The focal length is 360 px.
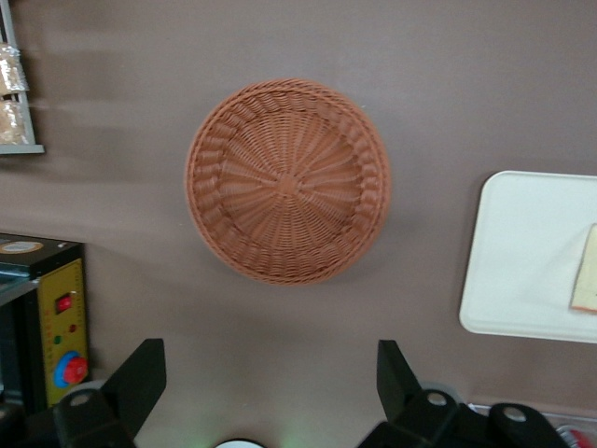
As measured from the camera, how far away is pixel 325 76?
521mm

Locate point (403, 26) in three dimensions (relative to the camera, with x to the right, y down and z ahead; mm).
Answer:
(142, -280, 498)

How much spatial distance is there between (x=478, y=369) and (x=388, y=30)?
1.839ft

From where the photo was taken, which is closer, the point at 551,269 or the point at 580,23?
the point at 580,23

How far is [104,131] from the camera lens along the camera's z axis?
566mm

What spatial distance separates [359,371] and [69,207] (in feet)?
1.87

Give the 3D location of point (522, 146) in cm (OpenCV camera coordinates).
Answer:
(32.3, -12.1, 52.4)

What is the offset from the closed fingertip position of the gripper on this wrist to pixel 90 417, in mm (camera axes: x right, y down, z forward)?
(-44, -2, -67)

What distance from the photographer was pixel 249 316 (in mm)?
626

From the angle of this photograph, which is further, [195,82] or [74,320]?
[74,320]

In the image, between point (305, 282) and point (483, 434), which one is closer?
point (483, 434)

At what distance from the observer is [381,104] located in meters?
0.53

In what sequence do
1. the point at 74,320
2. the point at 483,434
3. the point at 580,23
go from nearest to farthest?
the point at 483,434
the point at 580,23
the point at 74,320

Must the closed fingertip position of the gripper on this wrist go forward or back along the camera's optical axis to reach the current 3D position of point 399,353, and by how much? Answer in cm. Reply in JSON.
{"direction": "back", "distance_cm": 3.0}

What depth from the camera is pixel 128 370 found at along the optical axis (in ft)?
0.40

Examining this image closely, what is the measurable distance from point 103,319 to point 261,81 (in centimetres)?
50.2

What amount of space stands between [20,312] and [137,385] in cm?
50.9

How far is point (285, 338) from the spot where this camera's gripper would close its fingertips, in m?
0.49

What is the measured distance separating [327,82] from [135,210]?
1.206 ft

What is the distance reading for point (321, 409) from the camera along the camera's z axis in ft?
2.17

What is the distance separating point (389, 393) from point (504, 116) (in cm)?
51.8

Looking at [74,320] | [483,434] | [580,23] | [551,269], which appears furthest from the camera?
[74,320]

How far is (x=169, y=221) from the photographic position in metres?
0.59

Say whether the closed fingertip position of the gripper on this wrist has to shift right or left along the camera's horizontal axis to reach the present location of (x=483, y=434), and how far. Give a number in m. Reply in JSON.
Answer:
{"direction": "right", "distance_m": 0.061}

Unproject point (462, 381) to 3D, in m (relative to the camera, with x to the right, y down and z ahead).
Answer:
(0.280, 0.264, 0.625)

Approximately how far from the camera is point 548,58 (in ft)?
1.62

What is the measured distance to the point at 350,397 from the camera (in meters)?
0.65
